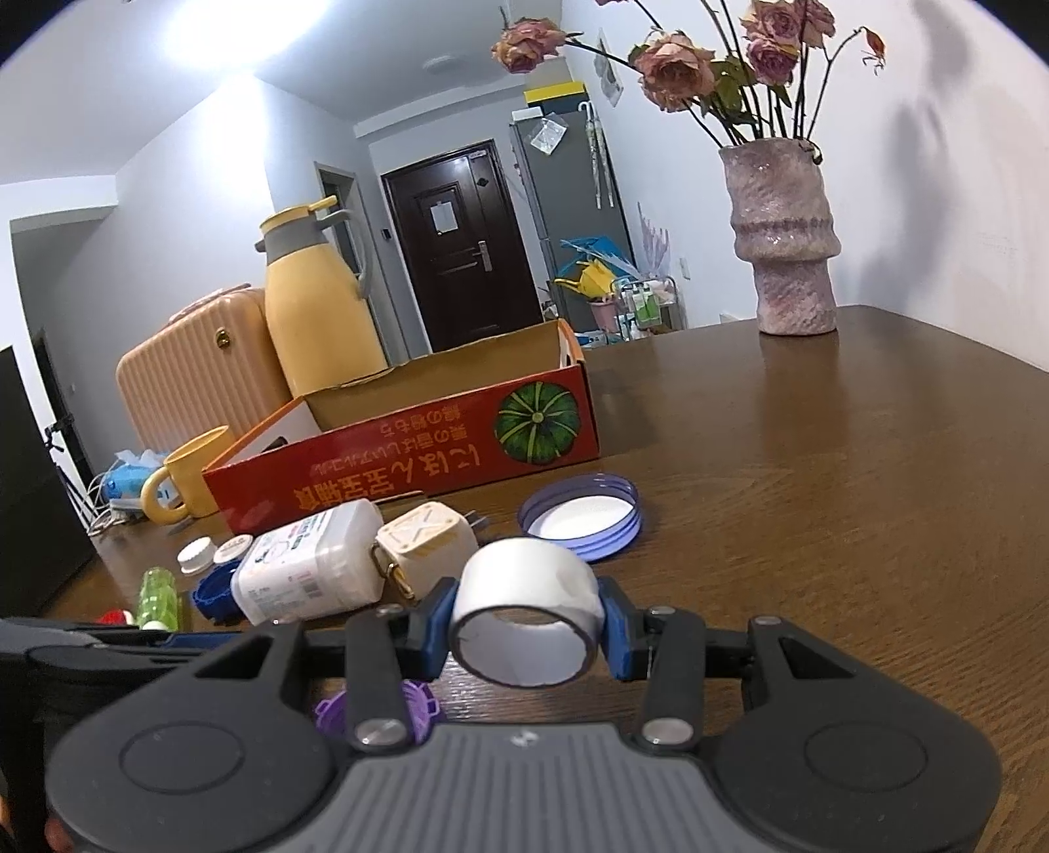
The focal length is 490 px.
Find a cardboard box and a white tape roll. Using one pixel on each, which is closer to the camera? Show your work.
Cardboard box: pixel (490, 410), depth ~ 33.2 cm
White tape roll: pixel (526, 641), depth ~ 13.9 cm
Compare the depths: 13.9 < 33.2
Answer: white tape roll
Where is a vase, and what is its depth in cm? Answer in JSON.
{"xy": [781, 211], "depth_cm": 43.8}
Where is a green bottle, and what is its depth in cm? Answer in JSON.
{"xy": [158, 600], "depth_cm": 26.3}
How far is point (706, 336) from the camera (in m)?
0.591
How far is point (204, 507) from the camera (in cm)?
47.5
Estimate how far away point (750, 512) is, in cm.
24.6
